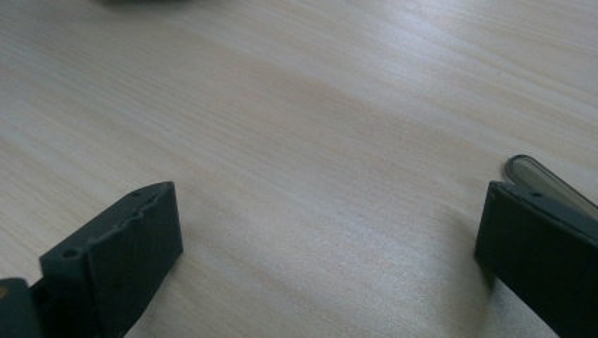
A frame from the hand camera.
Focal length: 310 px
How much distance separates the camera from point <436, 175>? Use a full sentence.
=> Seen from the camera, point <436, 175> lies at a depth of 0.113 m.
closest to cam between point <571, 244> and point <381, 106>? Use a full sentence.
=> Comparing how far point <571, 244> and point <381, 106> are from the camera, the nearer is point <571, 244>.
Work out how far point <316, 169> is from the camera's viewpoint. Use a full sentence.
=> Point <316, 169> has a depth from the camera of 0.114 m.
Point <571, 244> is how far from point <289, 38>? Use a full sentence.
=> The distance separating point <289, 38> and point <571, 244> is roughly 0.127 m.
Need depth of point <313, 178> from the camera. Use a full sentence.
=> From where the picture was taken, point <313, 178> is about 0.112 m away.
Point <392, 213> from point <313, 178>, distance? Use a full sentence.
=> Measured point to point, point <392, 213> and point <313, 178> are 0.030 m apart.
